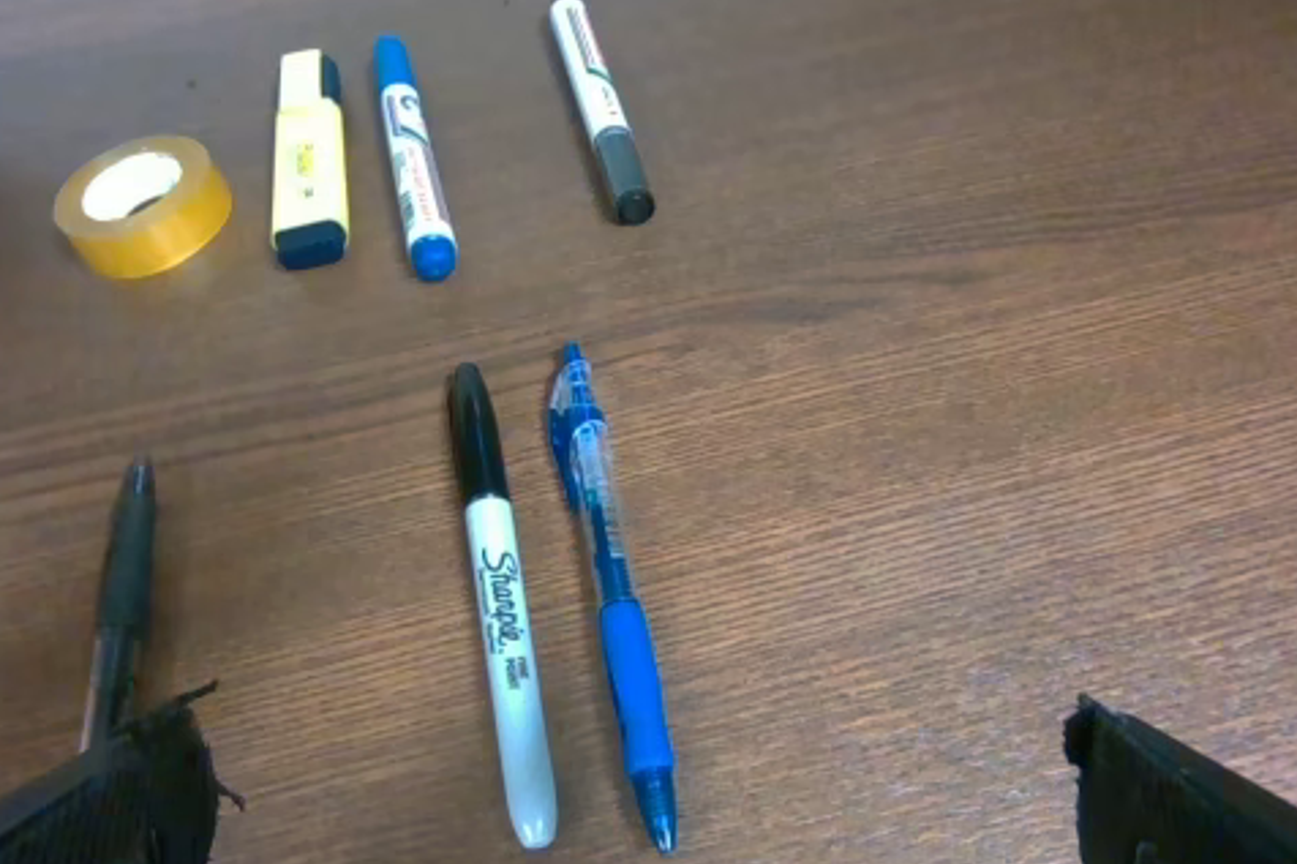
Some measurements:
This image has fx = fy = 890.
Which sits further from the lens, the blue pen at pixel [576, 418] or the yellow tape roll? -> The yellow tape roll
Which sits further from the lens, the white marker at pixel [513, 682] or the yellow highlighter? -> The yellow highlighter
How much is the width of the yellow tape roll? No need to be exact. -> 5 cm
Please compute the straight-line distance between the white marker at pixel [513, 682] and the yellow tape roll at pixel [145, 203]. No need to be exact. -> 23 cm
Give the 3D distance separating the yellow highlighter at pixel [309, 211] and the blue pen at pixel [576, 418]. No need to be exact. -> 13 cm
